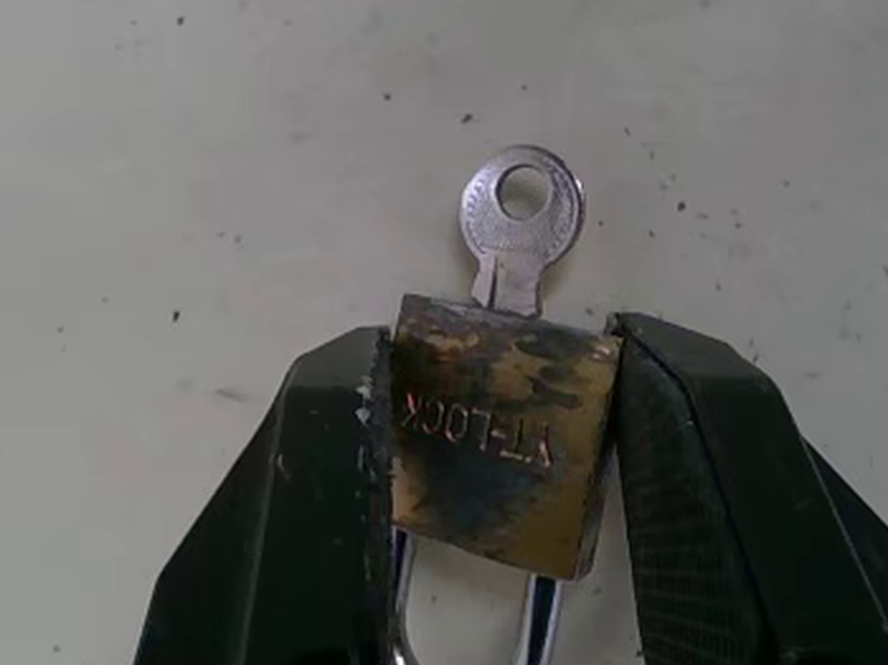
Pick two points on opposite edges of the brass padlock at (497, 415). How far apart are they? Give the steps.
Physical span: about 2.3 cm
Opposite edges: (473, 553), (515, 315)
Apparent span = sqrt((515 - 473)^2 + (553 - 315)^2) = 242 px
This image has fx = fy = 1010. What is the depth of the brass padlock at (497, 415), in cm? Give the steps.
Depth = focal length * physical span / apparent span = 1010 * 2.3 / 242 = 9.6 cm
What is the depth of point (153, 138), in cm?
11.7
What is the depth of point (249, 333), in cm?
11.4
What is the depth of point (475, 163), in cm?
11.0
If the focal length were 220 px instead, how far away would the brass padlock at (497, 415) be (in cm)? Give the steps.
Depth = focal length * physical span / apparent span = 220 * 2.3 / 242 = 2.1 cm
